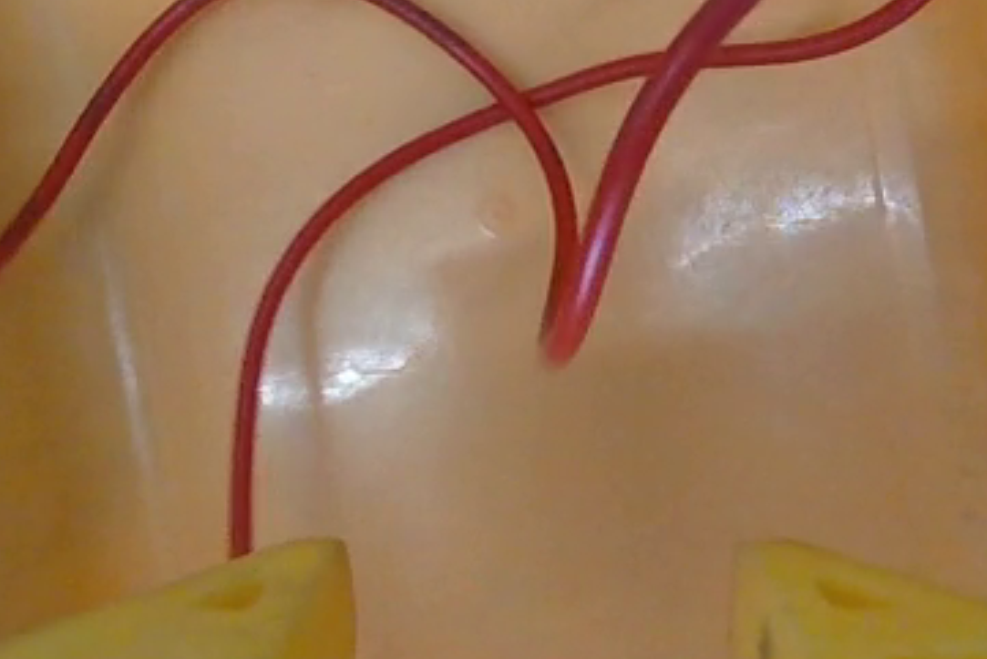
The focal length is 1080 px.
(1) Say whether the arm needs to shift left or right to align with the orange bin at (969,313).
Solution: right
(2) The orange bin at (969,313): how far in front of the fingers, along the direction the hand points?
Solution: 6.5 cm
